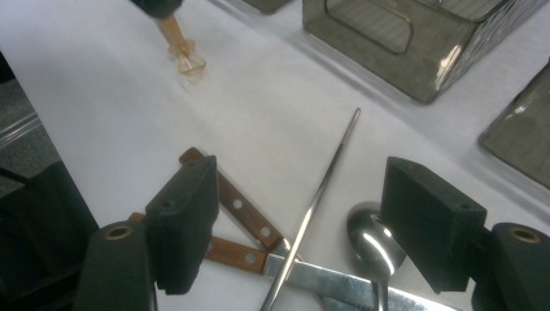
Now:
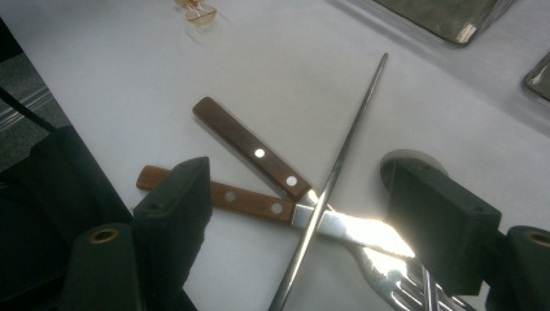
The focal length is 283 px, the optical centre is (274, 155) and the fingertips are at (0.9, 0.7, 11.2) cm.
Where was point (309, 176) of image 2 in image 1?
[282, 227]
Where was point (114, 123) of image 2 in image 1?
[105, 169]
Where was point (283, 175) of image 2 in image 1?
[258, 226]
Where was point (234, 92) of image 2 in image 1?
[218, 142]
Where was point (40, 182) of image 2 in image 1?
[32, 216]
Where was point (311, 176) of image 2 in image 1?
[284, 227]
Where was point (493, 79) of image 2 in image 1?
[453, 136]
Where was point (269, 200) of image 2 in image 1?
[243, 250]
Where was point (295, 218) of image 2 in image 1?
[266, 268]
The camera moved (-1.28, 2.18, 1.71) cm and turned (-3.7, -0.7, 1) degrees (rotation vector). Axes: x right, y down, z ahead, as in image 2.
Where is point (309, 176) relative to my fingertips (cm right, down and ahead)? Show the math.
Same point in image 1: (282, 227)
Lens distortion: small
With the camera's turn undone = (282, 227) rotated by (3.7, 0.7, -1) degrees = (286, 208)
Disparity in y = 208 - 176 = 32 px
Pixels from centre = 208 - 155 = 53 px
Depth = (focal length * move down - pixels from centre * move ahead) / disparity = (283 * 2.18 - 53 * 1.71) / 32 = (616.94 - 90.63) / 32 = 526.31 / 32 = 16.4 cm
Right of the camera = (x - centre x) * depth / focal length = (309 - 274) * 16.4 / 283 = 2.0 cm
Down from the camera = (y - centre y) * depth / focal length = (176 - 155) * 16.4 / 283 = 1.2 cm
Offset = (right, down, depth) - fingertips = (2.0, 1.2, 16.4) - (0.9, 0.7, 11.2) = (1.1, 0.5, 5.2) cm
Between the fingers? no
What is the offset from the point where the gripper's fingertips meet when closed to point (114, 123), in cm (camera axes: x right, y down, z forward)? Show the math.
Same point in image 1: (105, 169)
Lens distortion: small
With the camera's turn undone = (105, 169) rotated by (3.7, 0.7, -1) degrees = (110, 154)
Disparity in y = 154 - 123 = 31 px
Pixels from centre = 154 - 155 = -1 px
Depth = (focal length * move down - pixels from centre * move ahead) / disparity = (283 * 2.18 - (-1) * 1.71) / 31 = (616.94 - (-1.71)) / 31 = 618.65 / 31 = 20.0 cm
Right of the camera = (x - centre x) * depth / focal length = (114 - 274) * 20.0 / 283 = -11.3 cm
Down from the camera = (y - centre y) * depth / focal length = (123 - 155) * 20.0 / 283 = -2.3 cm
Offset = (right, down, depth) - fingertips = (-11.3, -2.3, 20.0) - (0.9, 0.7, 11.2) = (-12.2, -3.0, 8.8) cm
Between the fingers? no
